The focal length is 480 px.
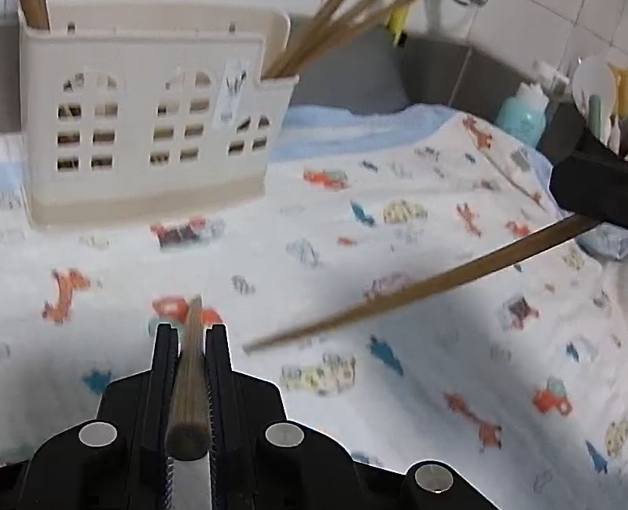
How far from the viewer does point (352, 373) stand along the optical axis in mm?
294

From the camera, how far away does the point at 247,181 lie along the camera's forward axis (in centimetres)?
37.8

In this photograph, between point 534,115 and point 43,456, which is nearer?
point 43,456

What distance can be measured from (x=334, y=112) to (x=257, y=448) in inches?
20.54

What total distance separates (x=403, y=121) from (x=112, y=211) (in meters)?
0.432

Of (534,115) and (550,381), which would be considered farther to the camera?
(534,115)

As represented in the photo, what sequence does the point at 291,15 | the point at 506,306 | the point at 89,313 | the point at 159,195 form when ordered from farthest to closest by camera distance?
the point at 291,15
the point at 506,306
the point at 159,195
the point at 89,313

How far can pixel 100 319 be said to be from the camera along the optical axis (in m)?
0.258

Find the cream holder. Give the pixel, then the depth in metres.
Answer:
(157, 126), 0.286 metres

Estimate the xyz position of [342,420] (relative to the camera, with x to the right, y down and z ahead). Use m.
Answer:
(0.019, 0.094, 0.267)

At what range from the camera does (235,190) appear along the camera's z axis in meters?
0.375

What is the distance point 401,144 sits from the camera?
1.860 feet

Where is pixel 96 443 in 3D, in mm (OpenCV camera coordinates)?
(-36, 33, 73)

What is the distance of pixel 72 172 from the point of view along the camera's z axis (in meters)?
0.275

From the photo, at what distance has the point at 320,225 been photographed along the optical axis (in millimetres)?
395

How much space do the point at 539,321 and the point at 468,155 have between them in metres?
0.276

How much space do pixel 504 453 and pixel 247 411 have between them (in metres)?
0.259

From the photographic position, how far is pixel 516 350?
0.361 metres
